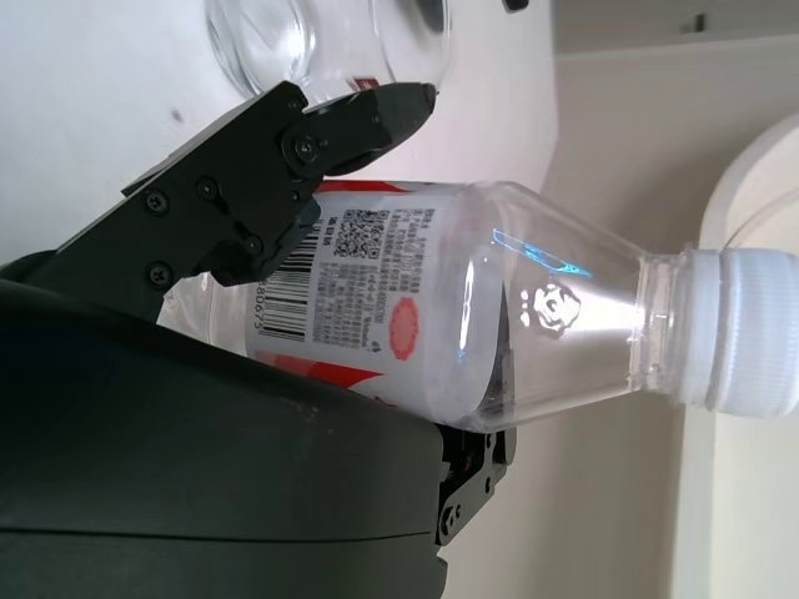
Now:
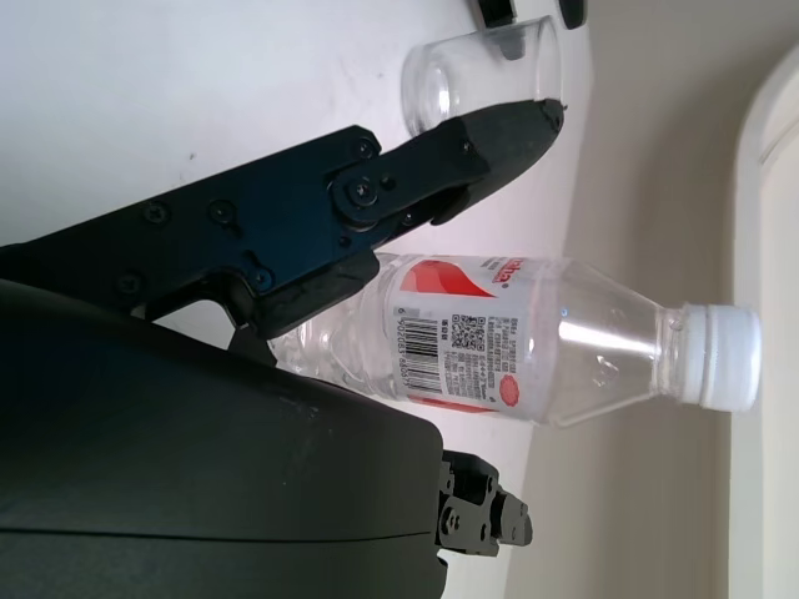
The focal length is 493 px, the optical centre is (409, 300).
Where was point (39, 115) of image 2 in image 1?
out of view
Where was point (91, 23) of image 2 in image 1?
out of view
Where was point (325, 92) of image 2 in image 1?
out of view
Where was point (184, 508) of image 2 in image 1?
on the gripper
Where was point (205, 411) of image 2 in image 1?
on the gripper
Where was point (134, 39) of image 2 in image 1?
out of view
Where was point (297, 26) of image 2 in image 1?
out of view
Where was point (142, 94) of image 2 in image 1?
out of view
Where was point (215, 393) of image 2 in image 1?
on the gripper
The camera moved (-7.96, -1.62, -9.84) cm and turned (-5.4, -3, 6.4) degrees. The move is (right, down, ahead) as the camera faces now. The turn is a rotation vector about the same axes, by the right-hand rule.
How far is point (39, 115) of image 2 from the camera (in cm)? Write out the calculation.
Match in image 1: out of view, so can't triangulate
Depth ≈ 12.2 cm
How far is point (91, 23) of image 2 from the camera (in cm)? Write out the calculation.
Match in image 1: out of view, so can't triangulate
Depth ≈ 13.1 cm
